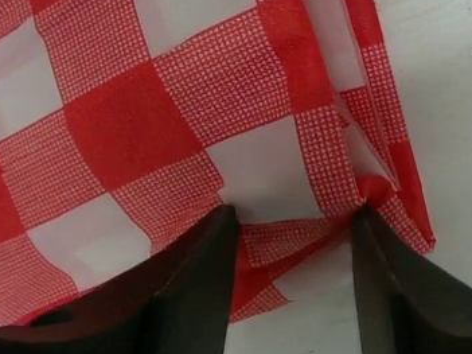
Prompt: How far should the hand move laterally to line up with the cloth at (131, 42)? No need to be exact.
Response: Left by 4cm

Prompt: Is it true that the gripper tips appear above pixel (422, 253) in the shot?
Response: Yes

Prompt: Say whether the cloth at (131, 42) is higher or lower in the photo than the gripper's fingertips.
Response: Higher

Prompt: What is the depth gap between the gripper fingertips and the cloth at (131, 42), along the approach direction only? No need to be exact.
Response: 3cm

